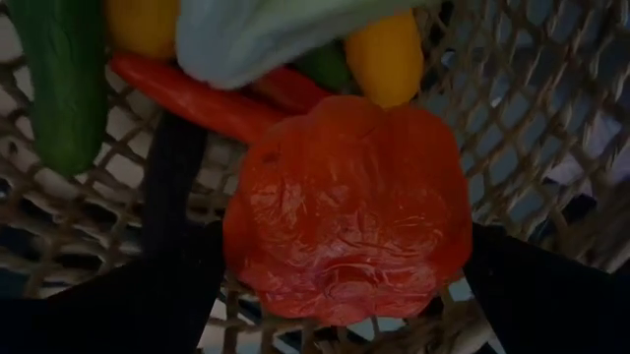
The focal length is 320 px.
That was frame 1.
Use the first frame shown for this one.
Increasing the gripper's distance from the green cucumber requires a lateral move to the right.
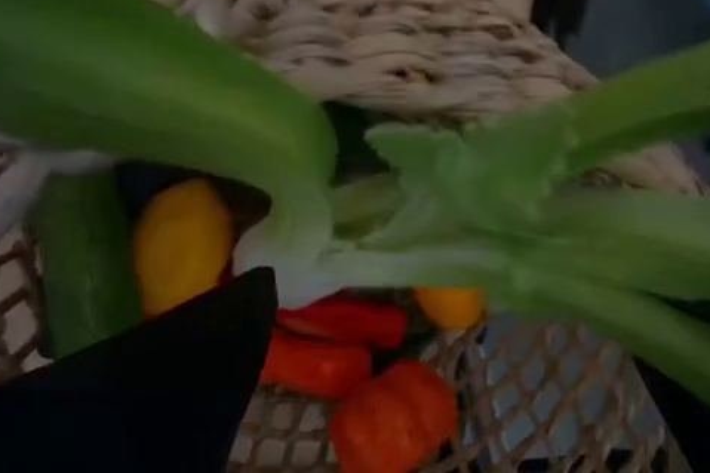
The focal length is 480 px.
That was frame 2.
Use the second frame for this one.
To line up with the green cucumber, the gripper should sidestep left.
